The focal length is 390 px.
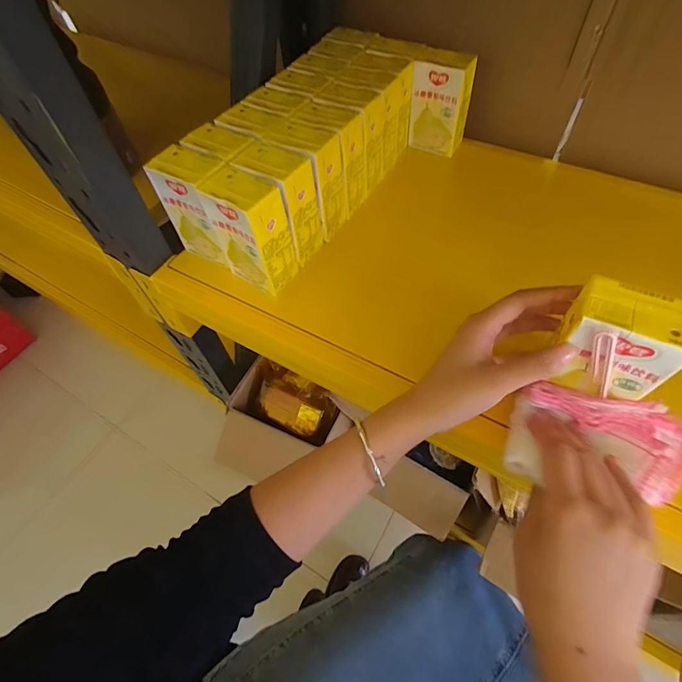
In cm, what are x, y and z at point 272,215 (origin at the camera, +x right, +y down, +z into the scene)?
(-5.9, -11.0, 33.9)

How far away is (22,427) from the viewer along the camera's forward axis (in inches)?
47.79

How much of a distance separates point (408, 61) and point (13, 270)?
1.403m

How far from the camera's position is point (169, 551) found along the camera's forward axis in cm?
29.2

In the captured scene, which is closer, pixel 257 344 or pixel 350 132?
pixel 350 132

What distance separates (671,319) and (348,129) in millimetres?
313

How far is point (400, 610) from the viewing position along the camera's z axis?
1.497ft

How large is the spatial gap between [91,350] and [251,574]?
52.97 inches

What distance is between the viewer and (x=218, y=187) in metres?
0.334

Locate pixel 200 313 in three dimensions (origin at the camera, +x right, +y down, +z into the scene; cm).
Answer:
(-17.8, -3.5, 49.7)

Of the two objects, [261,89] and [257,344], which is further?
[257,344]

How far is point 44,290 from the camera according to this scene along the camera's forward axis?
4.415 feet

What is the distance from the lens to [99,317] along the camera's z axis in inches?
53.82

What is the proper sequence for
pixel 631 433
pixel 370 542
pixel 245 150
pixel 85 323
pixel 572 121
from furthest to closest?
pixel 85 323
pixel 370 542
pixel 572 121
pixel 245 150
pixel 631 433

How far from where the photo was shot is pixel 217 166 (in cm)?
35.0

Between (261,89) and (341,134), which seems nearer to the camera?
(341,134)

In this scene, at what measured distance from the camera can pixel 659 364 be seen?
242 mm

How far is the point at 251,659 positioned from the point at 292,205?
47.7cm

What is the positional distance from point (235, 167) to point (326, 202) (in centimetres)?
9.7

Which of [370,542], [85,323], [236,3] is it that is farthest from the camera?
[85,323]

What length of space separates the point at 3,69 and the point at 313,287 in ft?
1.268

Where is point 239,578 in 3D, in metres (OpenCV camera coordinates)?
(-0.076, 0.178, 0.298)

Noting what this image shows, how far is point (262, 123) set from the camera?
1.275 feet
